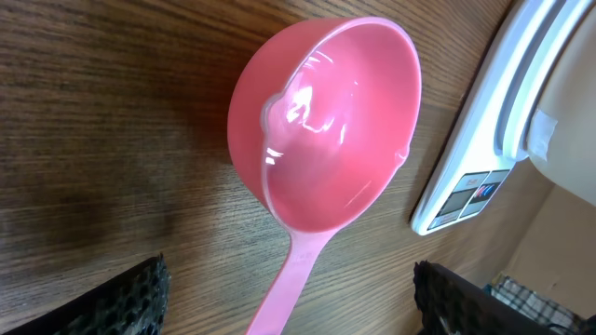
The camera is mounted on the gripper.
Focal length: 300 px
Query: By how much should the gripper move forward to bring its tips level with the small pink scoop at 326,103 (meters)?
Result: 0.055 meters from the fingertips.
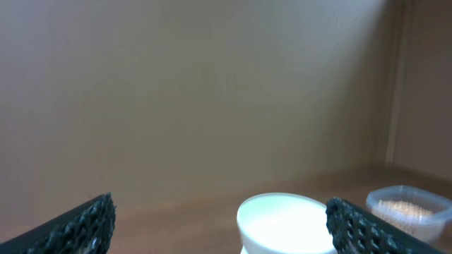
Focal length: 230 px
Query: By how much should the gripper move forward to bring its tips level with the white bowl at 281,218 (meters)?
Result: 0.249 meters from the fingertips.
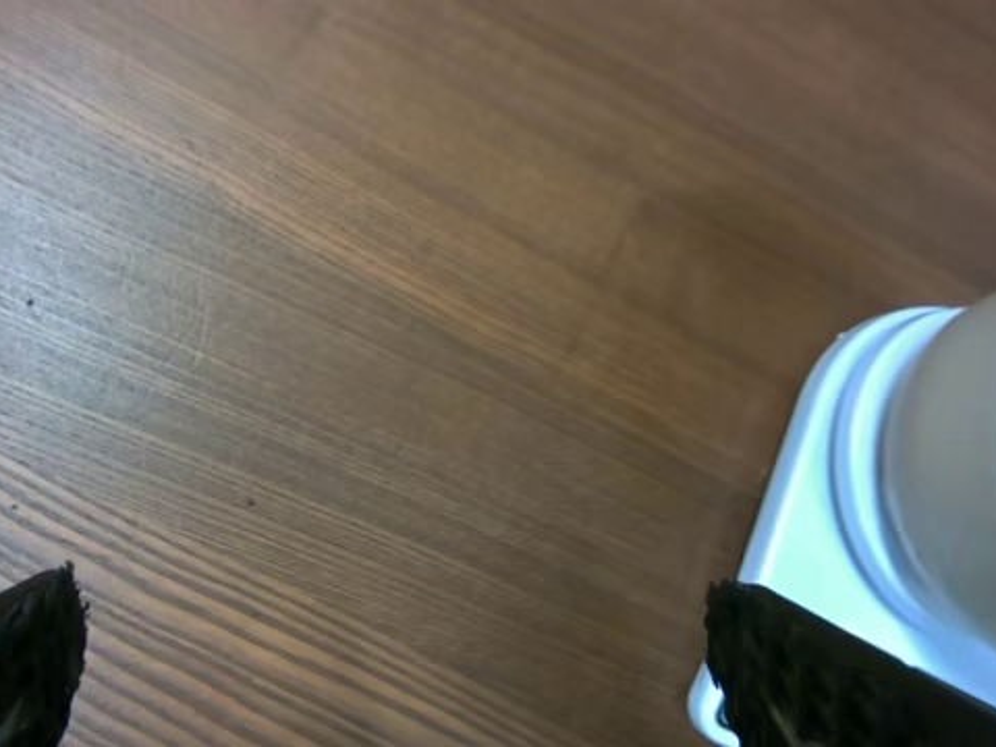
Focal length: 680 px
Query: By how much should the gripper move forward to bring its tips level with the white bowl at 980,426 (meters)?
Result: 0.111 meters from the fingertips.
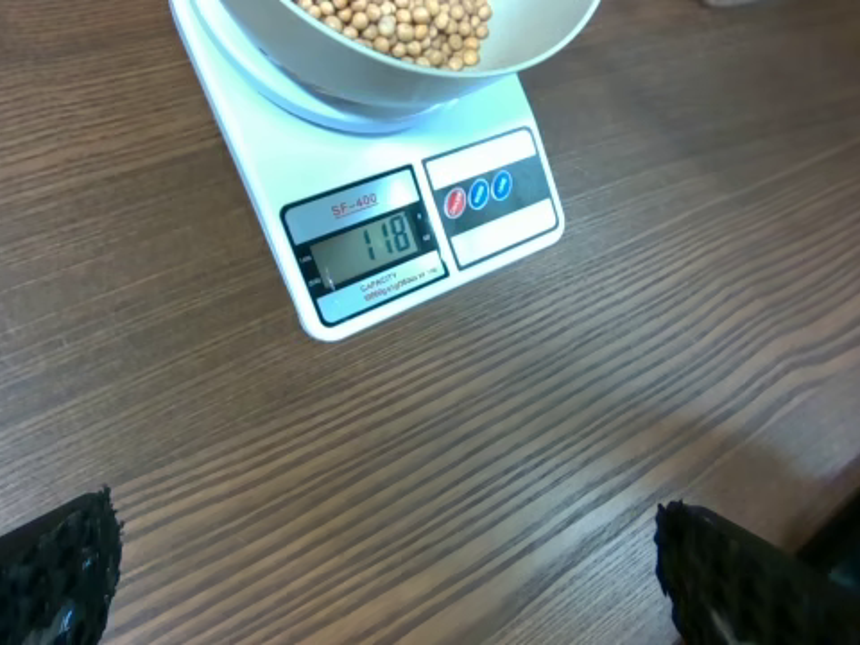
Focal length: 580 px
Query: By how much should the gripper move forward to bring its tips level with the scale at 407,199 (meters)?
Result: 0.195 meters from the fingertips.
